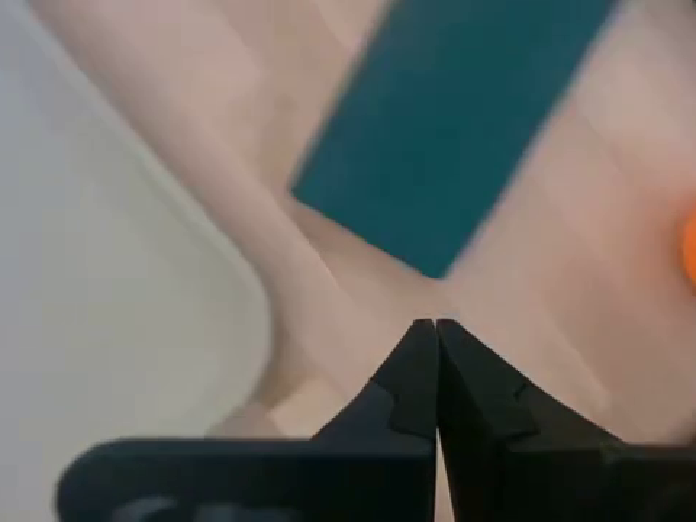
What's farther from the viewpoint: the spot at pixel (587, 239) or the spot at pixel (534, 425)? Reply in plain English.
Between the spot at pixel (587, 239) and the spot at pixel (534, 425), the object deeper in the scene is the spot at pixel (587, 239).
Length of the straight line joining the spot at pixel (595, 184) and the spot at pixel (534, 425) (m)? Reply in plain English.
The estimated distance from the spot at pixel (534, 425) to the spot at pixel (595, 184) is 0.278 m.
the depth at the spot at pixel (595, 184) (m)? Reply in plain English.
Relative to the camera, the spot at pixel (595, 184) sits at a depth of 0.289 m.
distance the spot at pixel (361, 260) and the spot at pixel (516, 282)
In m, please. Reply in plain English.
The 3D distance between the spot at pixel (361, 260) and the spot at pixel (516, 282) comes to 0.102 m.
